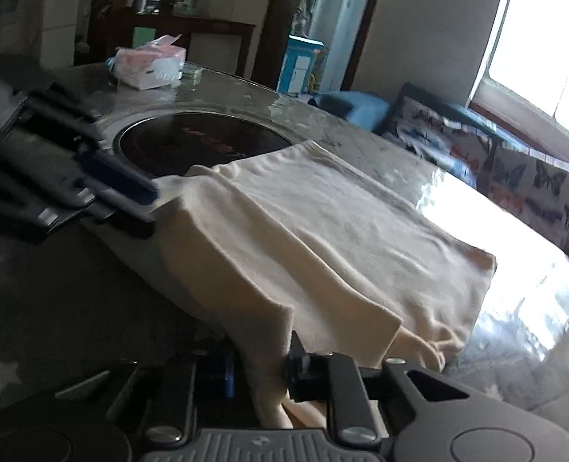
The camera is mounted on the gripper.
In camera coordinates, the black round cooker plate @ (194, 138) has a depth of 40cm.
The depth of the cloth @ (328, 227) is 28cm.
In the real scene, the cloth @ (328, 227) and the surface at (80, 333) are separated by 21cm, point to point.
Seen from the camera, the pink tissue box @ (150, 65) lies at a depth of 50cm.
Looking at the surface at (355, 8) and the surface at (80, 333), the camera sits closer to the surface at (80, 333).
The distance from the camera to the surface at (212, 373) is 9cm.
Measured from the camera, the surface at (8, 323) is 13cm away.
